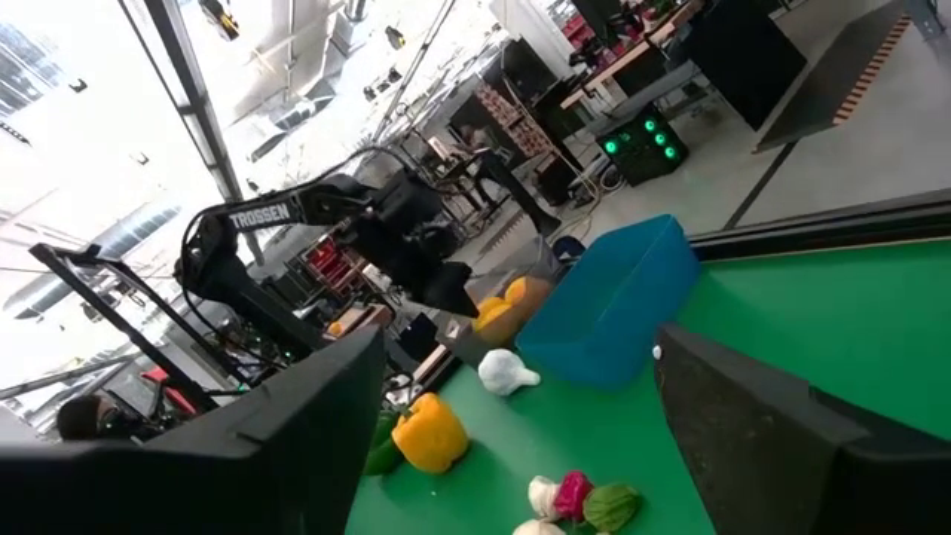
What's the remaining forward stroke to the blue bin at (x=617, y=303) (cm)?
29.6 centimetres
State whether the blue bin at (x=617, y=303) appears left or right of the gripper.
right
